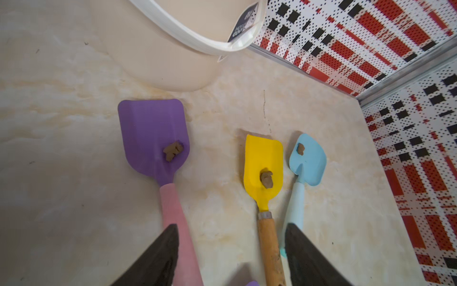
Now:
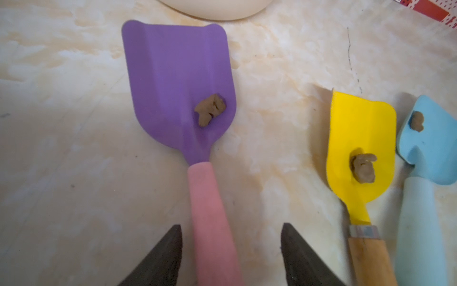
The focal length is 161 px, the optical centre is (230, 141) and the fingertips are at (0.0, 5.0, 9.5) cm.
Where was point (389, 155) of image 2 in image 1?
[280, 171]
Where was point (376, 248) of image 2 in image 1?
[268, 223]
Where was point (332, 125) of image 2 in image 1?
[246, 155]
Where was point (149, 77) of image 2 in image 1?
[133, 133]
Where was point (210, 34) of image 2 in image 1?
[172, 105]
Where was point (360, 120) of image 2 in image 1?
[265, 151]
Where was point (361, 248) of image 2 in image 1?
[261, 224]
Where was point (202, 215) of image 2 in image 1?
[169, 214]
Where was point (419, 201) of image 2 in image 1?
[296, 196]
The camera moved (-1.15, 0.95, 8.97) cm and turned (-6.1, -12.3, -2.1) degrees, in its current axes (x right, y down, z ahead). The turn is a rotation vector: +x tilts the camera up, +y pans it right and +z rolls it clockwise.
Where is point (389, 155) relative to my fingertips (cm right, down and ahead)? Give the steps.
Match in image 1: (280, 171)
Lens distortion: small
Corrected for the turn = (280, 171) rotated by (6.1, 12.3, 2.1) degrees = (319, 158)
Shift in x = 319 - 389 = -70 px
Pixels from centre = 319 - 230 = 89 px
Depth = (focal length * move right - pixels from centre * move ahead) / shift = (161 * (-1.15) - 89 * 8.97) / (-70) = (-185.15 - 798.33) / (-70) = -983.48 / (-70) = 14.0 cm
Right of the camera = (x - centre x) * depth / focal length = (389 - 230) * 14.0 / 161 = 13.8 cm
Down from the camera = (y - centre y) * depth / focal length = (155 - 141) * 14.0 / 161 = 1.2 cm
From the fingertips = (right, down, depth) - fingertips = (13.8, 1.2, 14.0) - (0.0, 5.0, 9.5) = (13.8, -3.8, 4.5) cm
If I closed now, would that point be between the fingertips? no
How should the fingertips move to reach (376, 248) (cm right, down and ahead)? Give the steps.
Match in image 1: (268, 223)
Lens distortion: small
Corrected for the turn = (268, 223) rotated by (6.1, 12.3, 2.1) degrees = (301, 209)
Shift in x = 301 - 376 = -75 px
Pixels from centre = 301 - 230 = 71 px
Depth = (focal length * move right - pixels from centre * move ahead) / shift = (161 * (-1.15) - 71 * 8.97) / (-75) = (-185.15 - 636.87) / (-75) = -822.02 / (-75) = 11.0 cm
Right of the camera: about 10.0 cm
Down from the camera: about 6.9 cm
From the fingertips = (right, down, depth) - fingertips = (10.0, 6.9, 11.0) - (0.0, 5.0, 9.5) = (10.0, 1.9, 1.5) cm
If I closed now, would that point be between the fingertips? no
